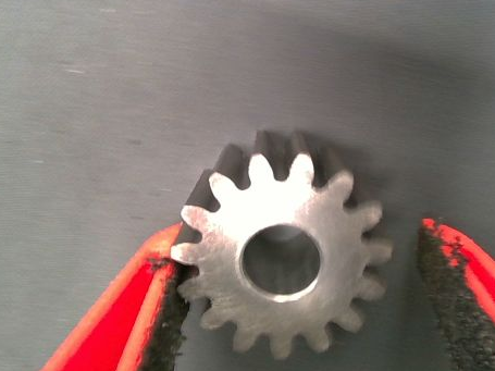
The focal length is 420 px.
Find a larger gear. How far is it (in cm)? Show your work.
Pixel: (291, 201)
Opposite edges: (232, 322), (343, 170)
Span in the image = √((343 - 232)² + (322 - 170)²) = 188 px
Actual span ≈ 3.5 cm
Depth = focal length × actual span / span in the image = 420 × 3.5 / 188 = 7.8 cm
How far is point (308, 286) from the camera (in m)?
0.08
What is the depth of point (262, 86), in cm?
9.8
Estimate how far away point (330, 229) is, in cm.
7.6
